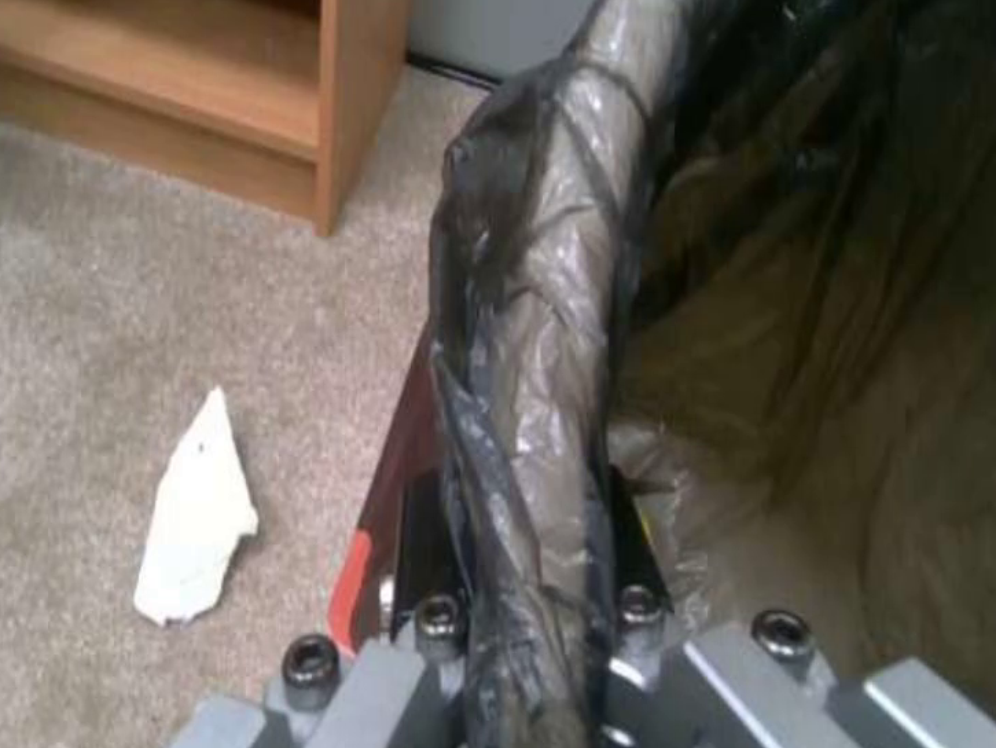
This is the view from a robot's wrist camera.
The white paper scrap at (x=193, y=513) measures 6.9 cm across.
